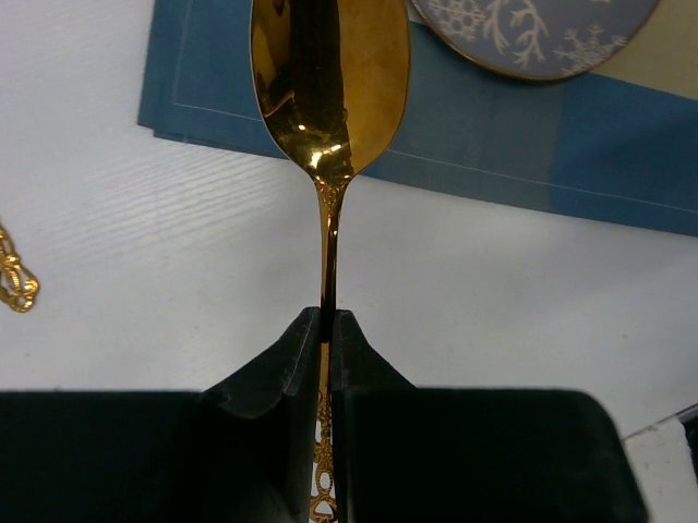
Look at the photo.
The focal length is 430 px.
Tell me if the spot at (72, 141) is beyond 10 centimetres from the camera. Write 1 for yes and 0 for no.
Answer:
1
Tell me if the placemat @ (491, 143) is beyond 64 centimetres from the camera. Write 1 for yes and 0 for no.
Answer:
0
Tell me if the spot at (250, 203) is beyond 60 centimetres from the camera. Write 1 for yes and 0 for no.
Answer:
0
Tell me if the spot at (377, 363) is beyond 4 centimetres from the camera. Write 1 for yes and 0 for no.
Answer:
1
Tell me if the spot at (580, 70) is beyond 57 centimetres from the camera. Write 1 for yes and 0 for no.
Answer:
0
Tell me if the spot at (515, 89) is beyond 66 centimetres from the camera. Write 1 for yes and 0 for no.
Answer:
0
